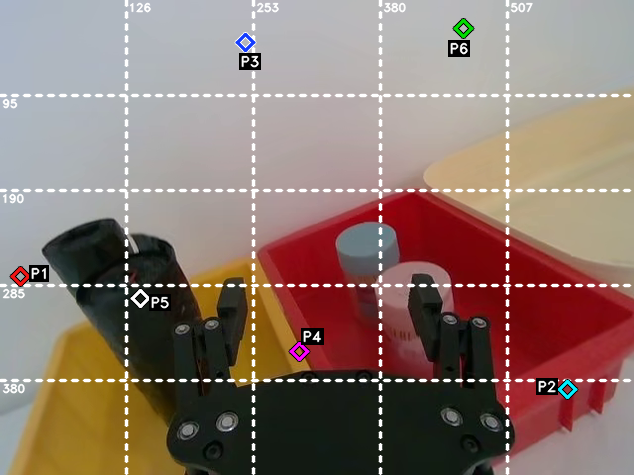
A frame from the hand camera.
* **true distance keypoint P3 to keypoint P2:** 13.0in
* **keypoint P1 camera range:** 12.6in
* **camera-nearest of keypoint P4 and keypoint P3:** Keypoint P4
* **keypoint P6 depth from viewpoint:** 15.7in
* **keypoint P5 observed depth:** 6.4in
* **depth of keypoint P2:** 7.1in
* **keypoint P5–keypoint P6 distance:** 16.0in
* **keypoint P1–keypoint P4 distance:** 9.9in
